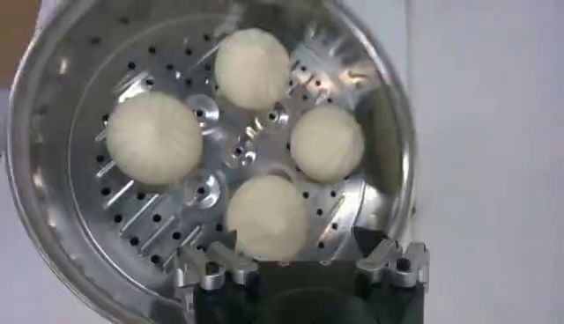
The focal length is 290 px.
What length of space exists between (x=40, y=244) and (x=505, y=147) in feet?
2.336

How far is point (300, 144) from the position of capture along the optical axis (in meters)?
0.289

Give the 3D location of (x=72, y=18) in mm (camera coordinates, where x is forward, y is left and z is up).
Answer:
(191, 141, 98)

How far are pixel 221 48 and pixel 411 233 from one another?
410 millimetres

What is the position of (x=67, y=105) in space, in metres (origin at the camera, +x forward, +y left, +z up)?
(0.230, 0.174, 0.050)

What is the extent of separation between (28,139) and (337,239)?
260mm

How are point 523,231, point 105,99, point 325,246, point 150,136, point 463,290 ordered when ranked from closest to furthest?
point 150,136 → point 105,99 → point 325,246 → point 463,290 → point 523,231

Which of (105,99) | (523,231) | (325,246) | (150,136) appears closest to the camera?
(150,136)

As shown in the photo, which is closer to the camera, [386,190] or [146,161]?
[146,161]

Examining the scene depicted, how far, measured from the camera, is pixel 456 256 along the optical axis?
48.7cm

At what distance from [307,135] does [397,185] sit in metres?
0.094

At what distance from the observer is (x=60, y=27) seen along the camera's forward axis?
0.613 feet

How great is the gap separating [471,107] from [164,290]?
591 millimetres

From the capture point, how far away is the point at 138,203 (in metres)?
0.246

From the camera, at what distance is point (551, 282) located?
548 millimetres

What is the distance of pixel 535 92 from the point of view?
629mm

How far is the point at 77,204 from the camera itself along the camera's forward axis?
0.740 feet

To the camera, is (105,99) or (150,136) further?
(105,99)

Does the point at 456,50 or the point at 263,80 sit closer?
the point at 263,80

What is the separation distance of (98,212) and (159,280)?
74 millimetres

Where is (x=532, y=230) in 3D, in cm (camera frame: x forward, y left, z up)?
(55.9, -47.8, -12.1)

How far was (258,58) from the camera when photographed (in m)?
0.259

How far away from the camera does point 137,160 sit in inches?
8.55
